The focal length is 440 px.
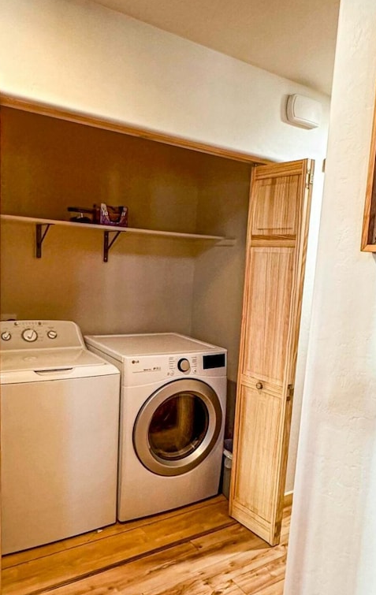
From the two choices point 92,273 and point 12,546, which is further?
point 92,273

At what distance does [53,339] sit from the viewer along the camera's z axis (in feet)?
8.49

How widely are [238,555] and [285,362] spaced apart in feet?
3.36

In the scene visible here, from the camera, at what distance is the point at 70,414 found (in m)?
2.11

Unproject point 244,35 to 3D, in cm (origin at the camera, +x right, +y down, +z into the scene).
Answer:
(24, -111, 196)

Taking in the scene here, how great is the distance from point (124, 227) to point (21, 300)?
769 millimetres

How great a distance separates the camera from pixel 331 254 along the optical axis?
1.26m

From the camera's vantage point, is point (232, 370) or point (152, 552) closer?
point (152, 552)

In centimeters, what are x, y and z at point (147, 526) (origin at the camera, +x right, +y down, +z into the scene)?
(-22, 128, 237)

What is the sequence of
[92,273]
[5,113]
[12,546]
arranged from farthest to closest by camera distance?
1. [92,273]
2. [5,113]
3. [12,546]

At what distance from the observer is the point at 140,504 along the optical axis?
2398 mm

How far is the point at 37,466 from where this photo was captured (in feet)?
6.70

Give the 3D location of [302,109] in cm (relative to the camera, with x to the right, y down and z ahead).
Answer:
(59, -97, 239)

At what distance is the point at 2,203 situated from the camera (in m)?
2.53

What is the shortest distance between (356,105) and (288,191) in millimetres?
1037

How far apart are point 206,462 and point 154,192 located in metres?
1.85

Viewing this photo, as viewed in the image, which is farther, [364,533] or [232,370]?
[232,370]

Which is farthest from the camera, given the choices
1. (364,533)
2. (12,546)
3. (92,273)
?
(92,273)

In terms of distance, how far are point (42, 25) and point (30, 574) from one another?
2309mm

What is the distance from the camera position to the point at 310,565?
1296mm

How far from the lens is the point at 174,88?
6.52 ft

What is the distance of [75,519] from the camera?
2192 millimetres

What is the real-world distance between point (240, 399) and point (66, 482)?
3.42 feet
